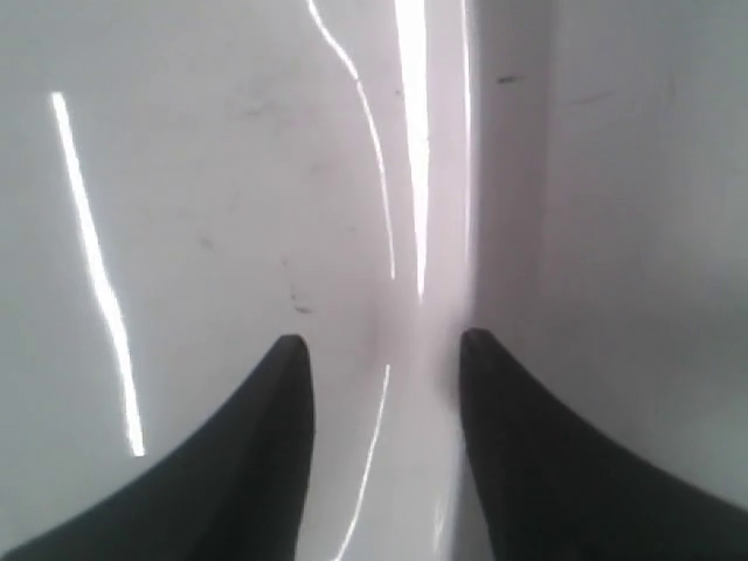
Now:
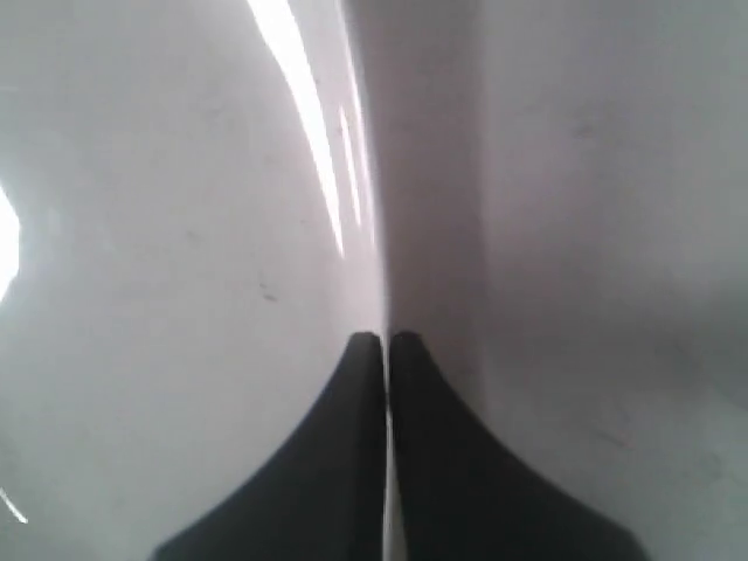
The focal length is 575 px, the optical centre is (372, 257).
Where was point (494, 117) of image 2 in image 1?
[280, 144]
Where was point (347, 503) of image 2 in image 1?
on the gripper
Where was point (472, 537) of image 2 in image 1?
on the gripper
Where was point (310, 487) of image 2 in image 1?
on the gripper
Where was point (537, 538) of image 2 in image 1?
on the gripper
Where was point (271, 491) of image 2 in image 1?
on the gripper
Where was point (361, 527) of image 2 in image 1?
on the gripper
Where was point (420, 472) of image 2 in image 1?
on the gripper
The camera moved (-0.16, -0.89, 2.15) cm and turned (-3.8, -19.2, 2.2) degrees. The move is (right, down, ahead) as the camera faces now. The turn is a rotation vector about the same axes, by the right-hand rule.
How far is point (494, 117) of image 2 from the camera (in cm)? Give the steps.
Match in image 1: (280, 144)
Lens distortion: small
Corrected for the turn = (280, 144) rotated by (3.8, 19.2, -2.2) degrees = (469, 103)
Parallax in x = 469 − 494 = -25 px
Pixels from centre = 469 − 372 = 97 px
Depth = (focal length × move right − pixels from centre × move ahead) / parallax = (575 × (-0.16) − 97 × 2.15) / (-25) = (-92 − 208.55) / (-25) = -300.55 / (-25) = 12.0 cm
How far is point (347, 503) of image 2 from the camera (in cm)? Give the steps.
Match in image 1: it moves with the camera, so can't triangulate
Depth by eye ≈ 7.3 cm
